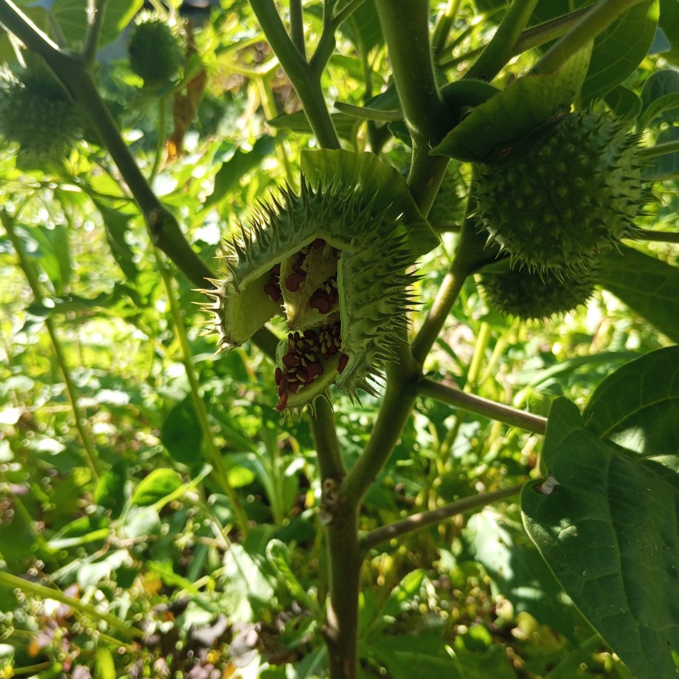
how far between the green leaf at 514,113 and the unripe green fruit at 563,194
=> 22 mm
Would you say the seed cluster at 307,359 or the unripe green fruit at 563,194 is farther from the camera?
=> the seed cluster
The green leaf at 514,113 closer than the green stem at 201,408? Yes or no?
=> yes
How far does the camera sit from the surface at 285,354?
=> 201 mm
